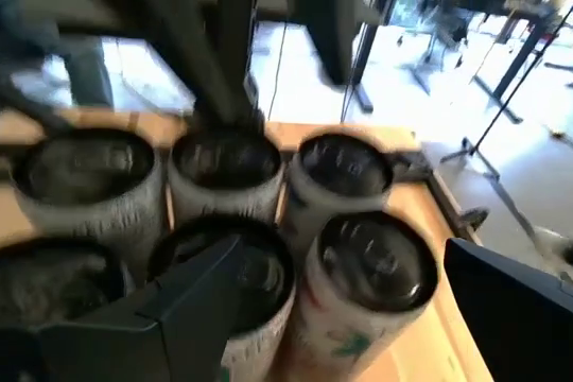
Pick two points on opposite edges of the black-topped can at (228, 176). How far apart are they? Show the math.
Physical span ≈ 5.2 cm
Opposite edges: (169, 177), (282, 176)
Span in pixels = √((282 − 169)² + (177 − 176)²) = 113 px
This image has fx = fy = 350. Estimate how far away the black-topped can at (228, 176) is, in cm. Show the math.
Depth = focal length × physical span ÷ span in pixels = 350 × 5.2 ÷ 113 = 16.1 cm
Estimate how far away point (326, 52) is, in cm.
14.8
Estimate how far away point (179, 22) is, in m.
0.103
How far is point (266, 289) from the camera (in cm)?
12.8
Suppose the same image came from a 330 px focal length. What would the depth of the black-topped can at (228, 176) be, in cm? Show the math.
Depth = focal length × physical span ÷ span in pixels = 330 × 5.2 ÷ 113 = 15.2 cm
